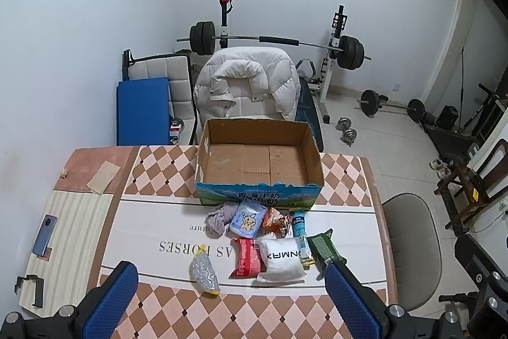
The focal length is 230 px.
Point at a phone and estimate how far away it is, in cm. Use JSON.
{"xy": [44, 235], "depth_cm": 56.7}
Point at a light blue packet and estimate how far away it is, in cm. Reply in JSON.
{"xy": [248, 220], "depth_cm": 56.4}
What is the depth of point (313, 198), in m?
0.574
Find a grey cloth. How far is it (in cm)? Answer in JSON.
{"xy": [220, 218], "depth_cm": 56.3}
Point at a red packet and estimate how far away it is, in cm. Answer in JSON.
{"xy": [246, 257], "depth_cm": 51.8}
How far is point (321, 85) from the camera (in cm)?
189.6
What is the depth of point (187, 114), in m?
1.257
